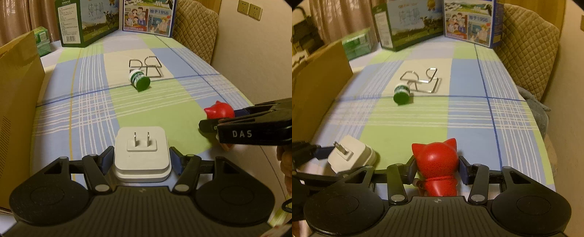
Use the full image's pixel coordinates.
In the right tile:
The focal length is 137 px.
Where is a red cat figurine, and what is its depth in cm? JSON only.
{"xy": [437, 164], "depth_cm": 11.4}
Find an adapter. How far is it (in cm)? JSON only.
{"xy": [350, 155], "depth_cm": 14.9}
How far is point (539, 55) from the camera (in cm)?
46.9
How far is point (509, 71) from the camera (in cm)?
56.8
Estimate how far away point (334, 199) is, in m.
0.04
